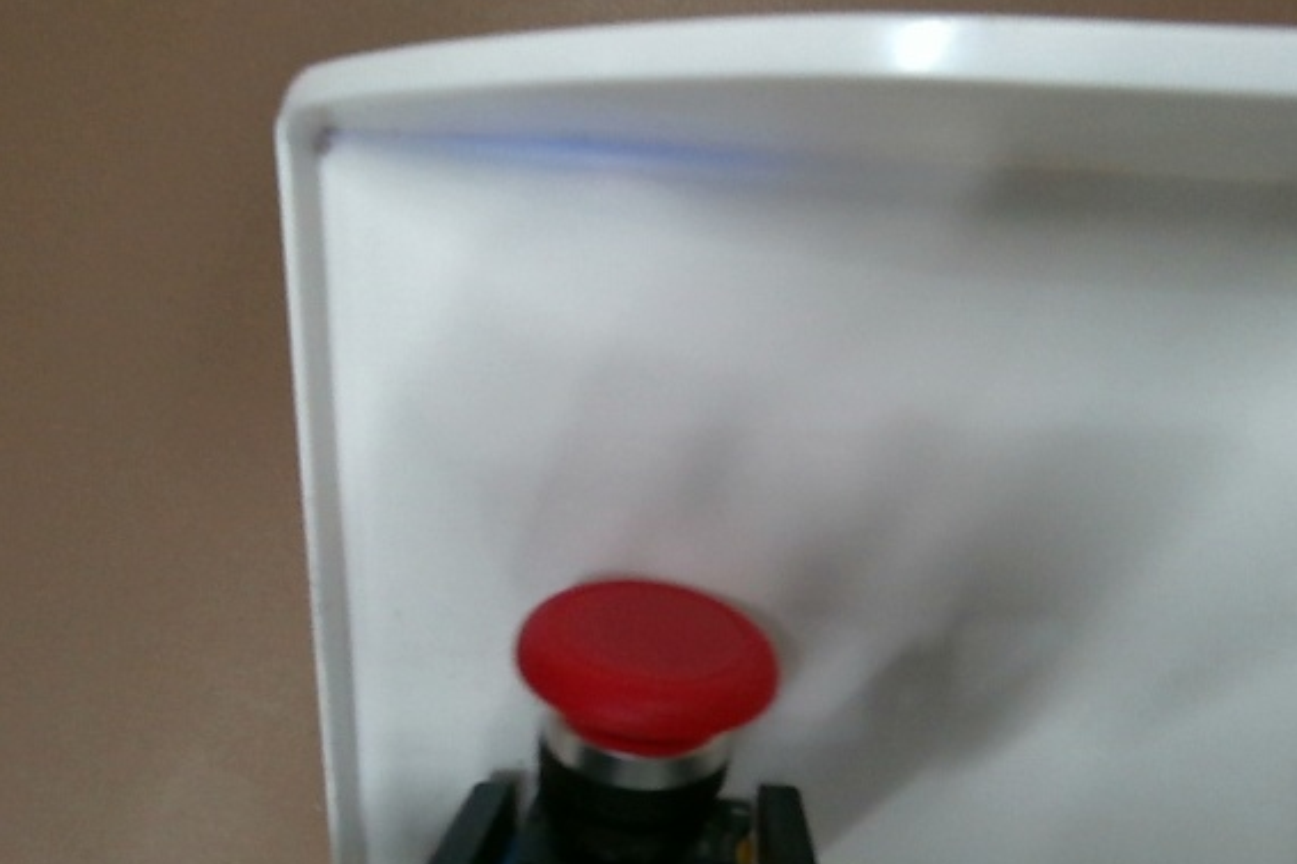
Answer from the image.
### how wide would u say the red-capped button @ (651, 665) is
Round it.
4 centimeters

